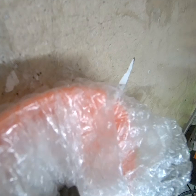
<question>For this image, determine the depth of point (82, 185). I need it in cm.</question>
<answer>9.7</answer>
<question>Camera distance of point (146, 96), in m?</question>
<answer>0.182</answer>
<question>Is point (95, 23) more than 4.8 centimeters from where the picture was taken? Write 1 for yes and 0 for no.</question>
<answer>1</answer>
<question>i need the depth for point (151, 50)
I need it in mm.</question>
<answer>170</answer>
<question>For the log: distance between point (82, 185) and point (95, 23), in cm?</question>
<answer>9.5</answer>
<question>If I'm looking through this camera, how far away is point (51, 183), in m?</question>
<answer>0.079</answer>
